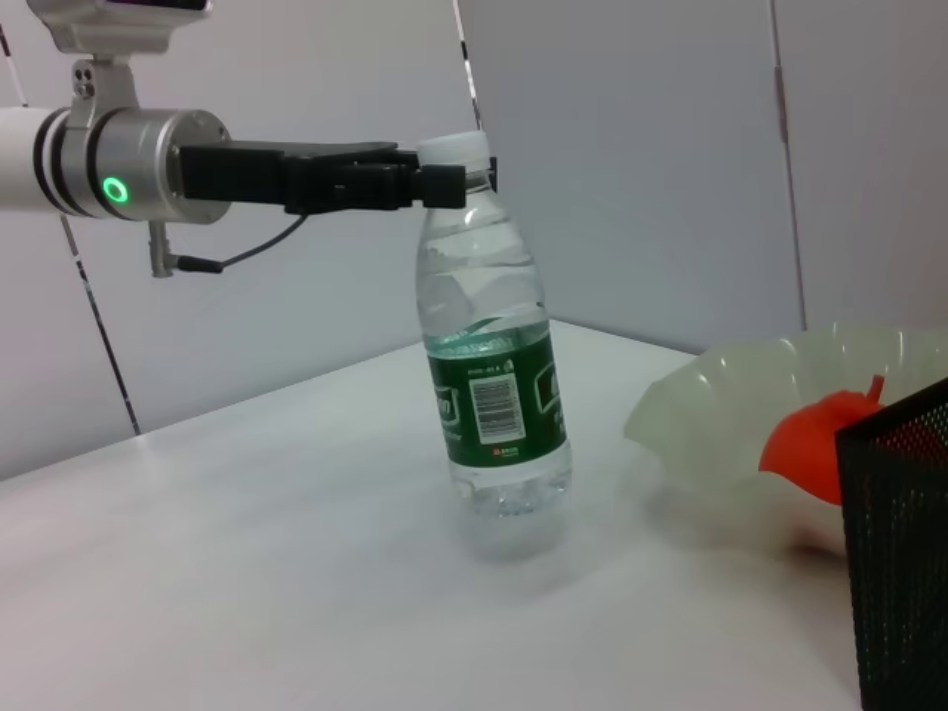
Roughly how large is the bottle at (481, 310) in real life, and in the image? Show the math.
Real span ≈ 18.6 cm
Edges: (449, 136), (520, 513)
Apparent span = √((520 - 449)² + (513 - 136)²) = 384 px
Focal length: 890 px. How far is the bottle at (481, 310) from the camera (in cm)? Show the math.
Distance from the camera = focal length × real span / apparent span = 890 × 18.6 / 384 = 43.1 cm
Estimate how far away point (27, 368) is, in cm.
77.6
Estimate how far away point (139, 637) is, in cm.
47.5
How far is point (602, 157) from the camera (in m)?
0.76
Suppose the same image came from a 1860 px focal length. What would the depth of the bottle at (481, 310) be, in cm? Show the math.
Distance from the camera = focal length × real span / apparent span = 1860 × 18.6 / 384 = 90.1 cm
